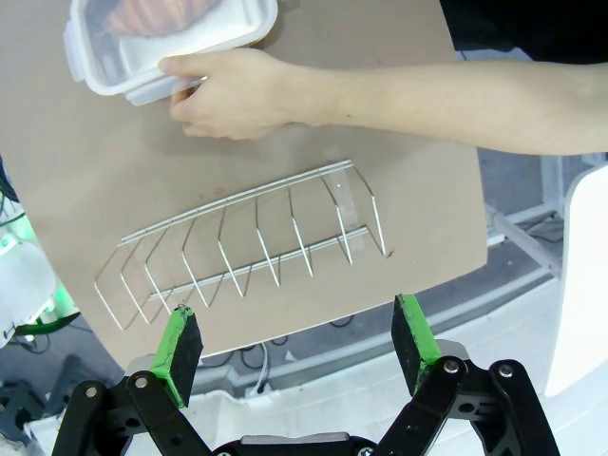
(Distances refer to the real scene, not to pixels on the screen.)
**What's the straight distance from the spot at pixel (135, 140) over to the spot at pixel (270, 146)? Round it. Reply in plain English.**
As the crow flies, the spot at pixel (135, 140) to the spot at pixel (270, 146) is 16 centimetres.

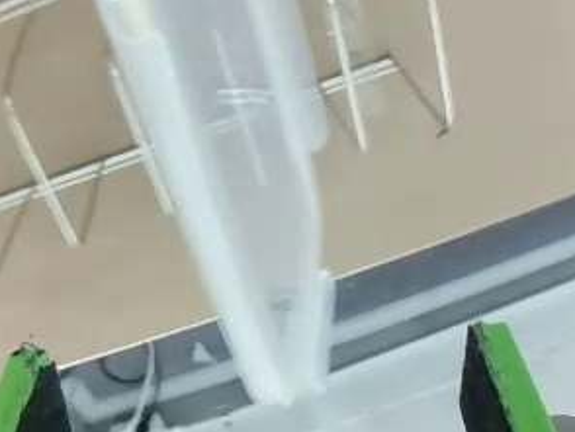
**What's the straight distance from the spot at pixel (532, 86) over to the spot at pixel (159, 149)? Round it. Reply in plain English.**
As the crow flies, the spot at pixel (532, 86) to the spot at pixel (159, 149) is 26 centimetres.

